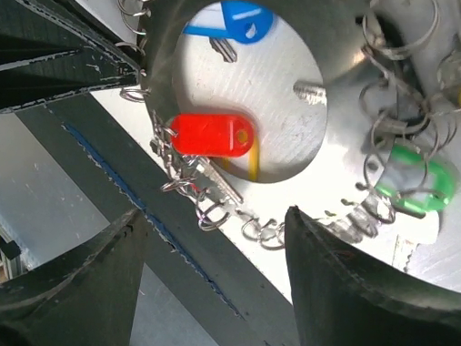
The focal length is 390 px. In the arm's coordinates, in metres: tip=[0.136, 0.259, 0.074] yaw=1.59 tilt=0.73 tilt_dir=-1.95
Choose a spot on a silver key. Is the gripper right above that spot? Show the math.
Silver key: at (221, 45)
Going straight down, the gripper lands at: (291, 152)
Offset right in the picture ~ -0.042 m
Offset up in the picture ~ 0.043 m
Picture right, in the arm's axes = (cos(yaw), sin(yaw)) = (cos(1.59), sin(1.59)) = (-0.019, 1.000)
Picture up, in the arm's axes = (-sin(yaw), cos(yaw)) = (-1.000, -0.019)
Move = offset right * picture right + offset up * picture up = -0.042 * (-0.019, 1.000) + 0.043 * (-1.000, -0.019) = (-0.042, -0.043) m
Target = tip + move = (0.136, 0.259) + (-0.042, -0.043) = (0.094, 0.216) m
Distance to move = sqrt((-0.042)**2 + (-0.043)**2) = 0.060 m
Lined up (within 0.02 m)? 0.060 >= 0.02, so no
